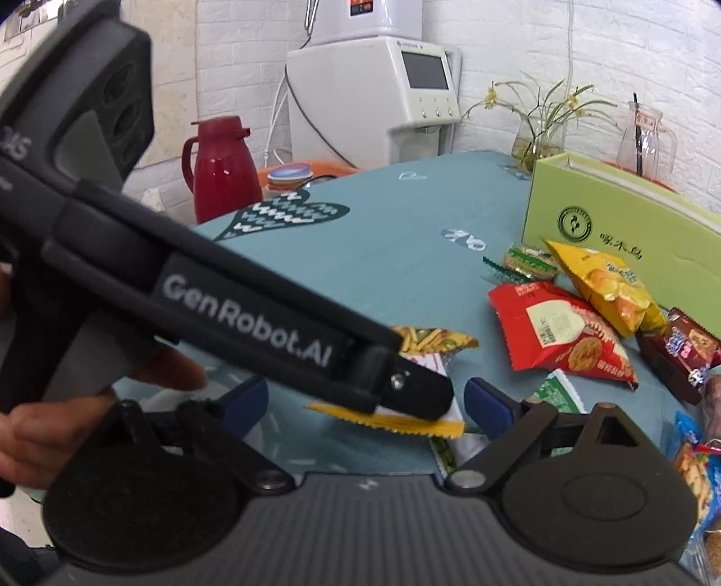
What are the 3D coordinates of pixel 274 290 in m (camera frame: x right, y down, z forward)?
(-0.019, -0.002, 0.062)

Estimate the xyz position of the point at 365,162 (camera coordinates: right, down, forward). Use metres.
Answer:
(-0.020, -0.345, 0.792)

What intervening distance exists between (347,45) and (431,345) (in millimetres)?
799

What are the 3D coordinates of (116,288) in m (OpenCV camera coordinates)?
(-0.047, -0.002, 0.048)

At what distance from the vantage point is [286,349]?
66 millimetres

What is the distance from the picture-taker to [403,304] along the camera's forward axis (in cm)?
24.2

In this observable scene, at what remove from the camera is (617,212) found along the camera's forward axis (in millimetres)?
237

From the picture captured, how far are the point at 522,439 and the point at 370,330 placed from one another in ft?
0.15

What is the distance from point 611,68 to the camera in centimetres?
45.4

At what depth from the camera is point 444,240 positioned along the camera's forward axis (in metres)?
0.33

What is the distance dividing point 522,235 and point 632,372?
21.9 cm

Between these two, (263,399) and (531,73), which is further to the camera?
(531,73)

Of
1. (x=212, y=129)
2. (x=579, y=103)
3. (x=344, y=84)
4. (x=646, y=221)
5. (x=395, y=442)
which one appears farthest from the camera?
(x=344, y=84)

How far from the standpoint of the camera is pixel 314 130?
857mm

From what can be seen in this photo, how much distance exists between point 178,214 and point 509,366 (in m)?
0.99

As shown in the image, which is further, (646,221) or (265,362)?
(646,221)

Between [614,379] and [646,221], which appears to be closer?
[614,379]

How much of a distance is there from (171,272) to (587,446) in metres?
0.10

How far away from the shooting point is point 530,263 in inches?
9.90

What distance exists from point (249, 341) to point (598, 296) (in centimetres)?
20.0

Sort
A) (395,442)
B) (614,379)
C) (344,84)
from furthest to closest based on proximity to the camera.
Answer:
(344,84), (614,379), (395,442)

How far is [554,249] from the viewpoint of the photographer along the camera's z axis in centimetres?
20.3

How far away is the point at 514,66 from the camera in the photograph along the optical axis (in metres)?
0.61
